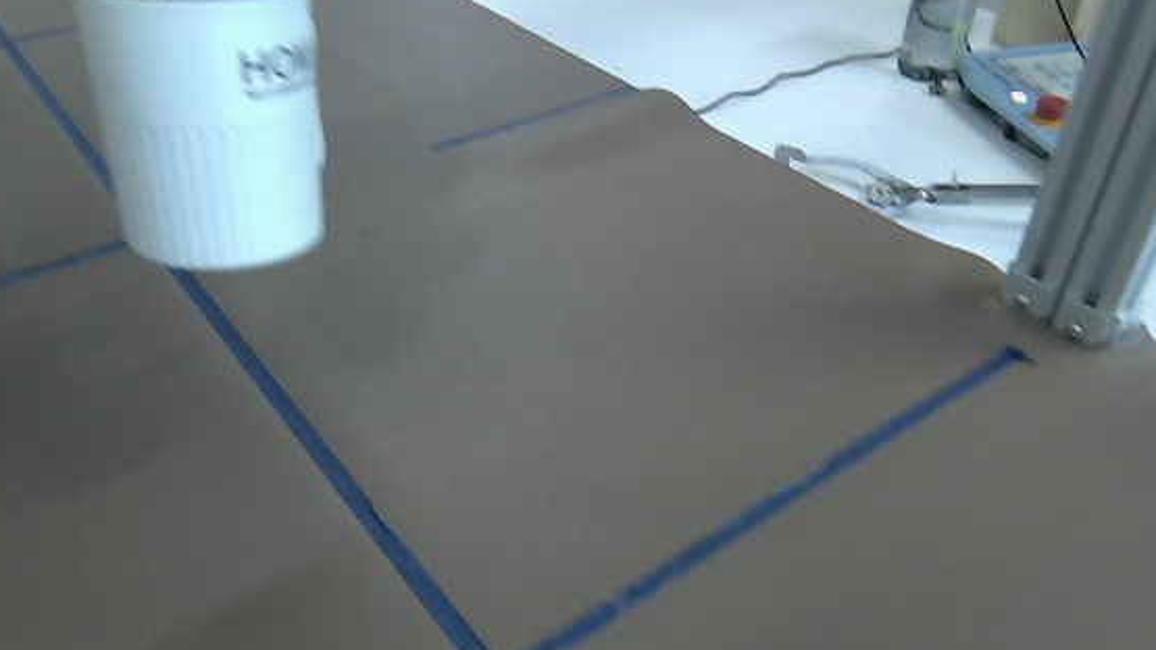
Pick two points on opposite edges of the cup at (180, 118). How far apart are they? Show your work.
Physical span ≈ 8.4 cm
Endpoints: (103, 125), (317, 108)
Span in pixels = √((317 - 103)² + (125 - 108)²) = 215 px
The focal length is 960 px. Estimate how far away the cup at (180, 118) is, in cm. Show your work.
Distance from the camera = focal length · physical span / span in pixels = 960 · 8.4 / 215 = 37.5 cm
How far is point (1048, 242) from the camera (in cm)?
51.9
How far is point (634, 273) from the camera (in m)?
0.59
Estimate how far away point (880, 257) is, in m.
0.61
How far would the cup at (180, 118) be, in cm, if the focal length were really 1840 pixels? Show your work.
Distance from the camera = focal length · physical span / span in pixels = 1840 · 8.4 / 215 = 71.9 cm
